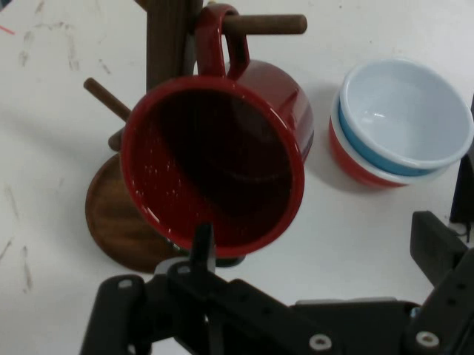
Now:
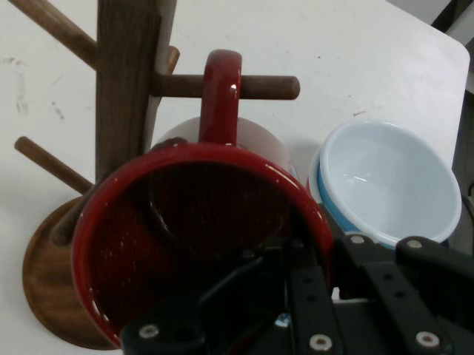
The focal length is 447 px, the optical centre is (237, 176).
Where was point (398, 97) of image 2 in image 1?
[418, 40]
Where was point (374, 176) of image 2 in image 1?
[393, 112]
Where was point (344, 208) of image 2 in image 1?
[362, 137]
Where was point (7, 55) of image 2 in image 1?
[57, 19]
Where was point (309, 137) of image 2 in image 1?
[332, 81]
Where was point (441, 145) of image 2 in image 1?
[460, 83]
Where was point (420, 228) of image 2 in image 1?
[434, 153]
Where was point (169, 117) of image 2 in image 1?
hidden
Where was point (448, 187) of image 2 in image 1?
[461, 116]
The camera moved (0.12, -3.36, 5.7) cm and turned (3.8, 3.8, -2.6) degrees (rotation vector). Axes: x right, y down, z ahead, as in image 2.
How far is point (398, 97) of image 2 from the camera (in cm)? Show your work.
Match in image 1: (418, 40)
Lens distortion: small
Without the rotation = (418, 40) rotated by (-3.8, -3.8, 2.6) degrees = (387, 82)
Disparity in y = 82 − 97 = -15 px
Pixels from centre = 82 − 176 = -94 px
Depth = (focal length × move down − pixels from centre × move ahead) / disparity = (447 × (-3.36) − (-94) × 5.7) / (-15) = (-1501.92 − (-535.8)) / (-15) = -966.12 / (-15) = 64.4 cm
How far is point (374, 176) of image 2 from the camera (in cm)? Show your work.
Match in image 1: (393, 112)
Lens distortion: small
Without the rotation = (393, 112) rotated by (-3.8, -3.8, 2.6) degrees = (362, 149)
Disparity in y = 149 − 176 = -27 px
Pixels from centre = 149 − 176 = -27 px
Depth = (focal length × move down − pixels from centre × move ahead) / disparity = (447 × (-3.36) − (-27) × 5.7) / (-27) = (-1501.92 − (-153.9)) / (-27) = -1348.02 / (-27) = 49.9 cm
